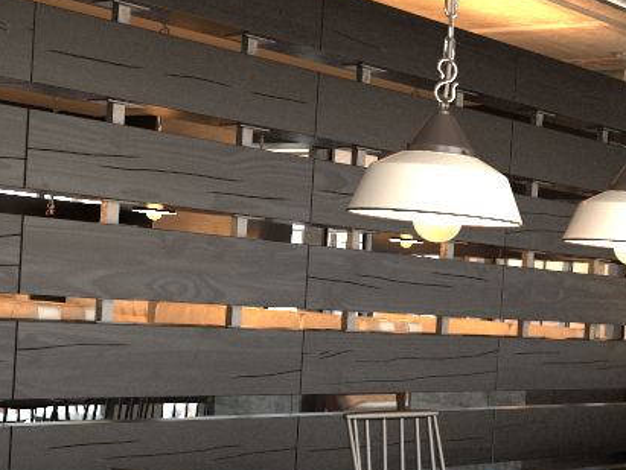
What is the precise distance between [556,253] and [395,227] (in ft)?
3.82

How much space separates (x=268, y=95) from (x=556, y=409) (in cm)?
241

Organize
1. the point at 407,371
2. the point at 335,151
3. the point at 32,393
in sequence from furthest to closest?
the point at 335,151
the point at 407,371
the point at 32,393

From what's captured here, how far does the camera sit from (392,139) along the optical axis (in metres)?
6.50

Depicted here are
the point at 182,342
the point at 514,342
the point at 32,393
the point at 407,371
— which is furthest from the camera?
the point at 514,342

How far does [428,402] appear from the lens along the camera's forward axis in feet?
22.1

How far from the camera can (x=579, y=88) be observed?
7319 mm

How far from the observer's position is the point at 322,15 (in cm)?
625

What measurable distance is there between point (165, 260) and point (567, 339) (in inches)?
96.0

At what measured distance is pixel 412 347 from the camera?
6.58 meters

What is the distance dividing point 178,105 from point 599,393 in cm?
303

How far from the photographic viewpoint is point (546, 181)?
7189mm

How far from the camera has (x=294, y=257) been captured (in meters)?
6.17

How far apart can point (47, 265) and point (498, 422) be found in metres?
2.46

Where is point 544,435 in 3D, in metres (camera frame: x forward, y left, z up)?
(7.18, -1.18, -1.10)

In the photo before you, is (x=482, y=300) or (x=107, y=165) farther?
(x=482, y=300)

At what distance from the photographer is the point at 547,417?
23.6 feet

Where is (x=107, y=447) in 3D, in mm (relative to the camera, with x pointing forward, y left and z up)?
(5647, 749, -842)

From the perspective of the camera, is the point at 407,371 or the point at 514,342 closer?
the point at 407,371

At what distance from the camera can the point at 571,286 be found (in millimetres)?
7305

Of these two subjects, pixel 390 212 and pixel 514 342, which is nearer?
pixel 390 212

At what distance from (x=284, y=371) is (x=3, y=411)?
1135 millimetres

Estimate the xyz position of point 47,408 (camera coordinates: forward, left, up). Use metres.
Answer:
(5.57, 0.93, -0.67)
